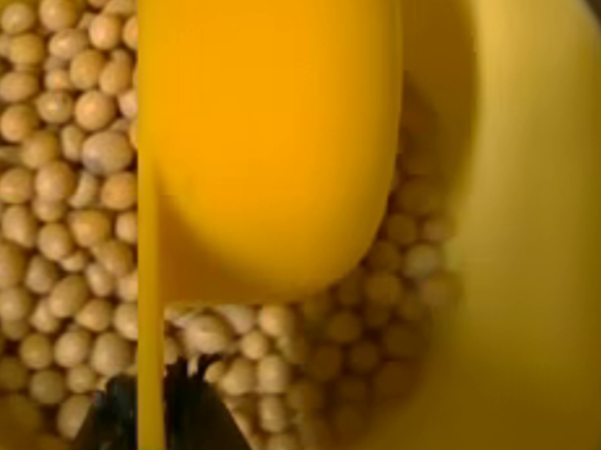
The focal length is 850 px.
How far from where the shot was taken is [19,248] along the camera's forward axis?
0.133 meters

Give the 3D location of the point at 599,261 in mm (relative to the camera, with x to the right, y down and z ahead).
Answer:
(40, 5, 126)

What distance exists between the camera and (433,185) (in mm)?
150

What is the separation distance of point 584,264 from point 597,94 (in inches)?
0.93

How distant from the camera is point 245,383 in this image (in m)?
0.145

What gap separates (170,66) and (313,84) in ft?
0.051

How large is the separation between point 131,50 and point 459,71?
2.10 inches

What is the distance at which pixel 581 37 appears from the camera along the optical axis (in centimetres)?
12.3

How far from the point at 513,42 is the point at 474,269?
0.038 m

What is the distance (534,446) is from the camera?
4.93 inches

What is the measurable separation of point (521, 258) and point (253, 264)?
0.058m

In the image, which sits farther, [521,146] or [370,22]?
[521,146]

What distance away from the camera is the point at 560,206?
0.433 ft

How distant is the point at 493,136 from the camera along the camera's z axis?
0.141 metres

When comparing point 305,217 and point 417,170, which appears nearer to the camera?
point 305,217

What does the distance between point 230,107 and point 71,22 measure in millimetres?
59

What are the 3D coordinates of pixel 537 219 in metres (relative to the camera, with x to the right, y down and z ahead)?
(0.034, -0.001, 0.136)

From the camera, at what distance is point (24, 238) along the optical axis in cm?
13.2

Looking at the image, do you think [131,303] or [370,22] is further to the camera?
[131,303]

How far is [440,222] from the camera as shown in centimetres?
15.0

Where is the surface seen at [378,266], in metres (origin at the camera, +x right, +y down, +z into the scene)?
(0.012, 0.007, 0.150)
